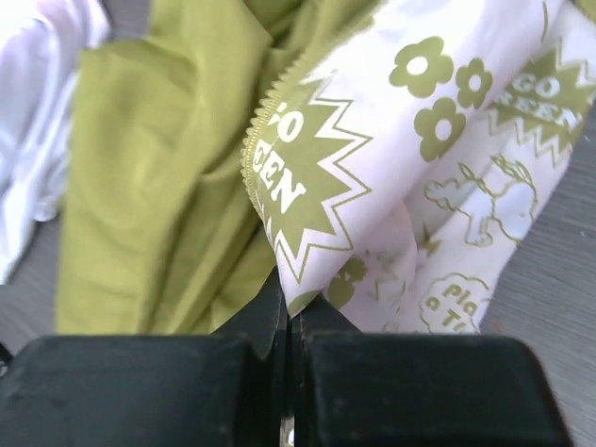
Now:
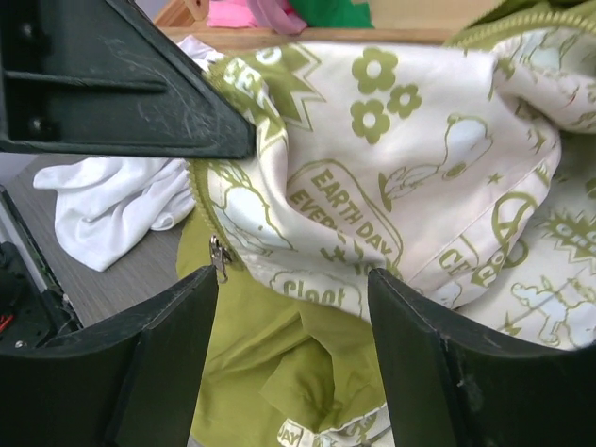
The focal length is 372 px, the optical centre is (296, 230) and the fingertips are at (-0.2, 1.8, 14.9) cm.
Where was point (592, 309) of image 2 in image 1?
[524, 189]
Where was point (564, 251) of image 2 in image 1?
[484, 120]
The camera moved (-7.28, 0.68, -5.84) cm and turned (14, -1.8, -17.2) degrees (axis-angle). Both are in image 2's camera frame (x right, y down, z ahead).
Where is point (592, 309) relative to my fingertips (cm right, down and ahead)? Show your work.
Match in image 1: (524, 189)
Lens distortion: small
With the camera's turn undone = (524, 189) rotated by (-14, 1.8, 17.2) degrees = (535, 354)
Parallax in x = 535 - 592 = -57 px
Pixels from centre = 535 - 296 = 239 px
Depth = (focal length × move right - pixels from centre × move ahead) / parallax = (372 × (-7.28) - 239 × (-5.84)) / (-57) = (-2708.16 - (-1395.76)) / (-57) = -1312.4 / (-57) = 23.0 cm
Right of the camera ≈ 18.6 cm
Down from the camera ≈ 5.0 cm
Offset = (right, down, depth) - fingertips = (18.6, 5.0, 23.0) - (-0.2, 1.8, 14.9) = (18.8, 3.2, 8.1) cm
Would the fingertips close on that exact spot? no
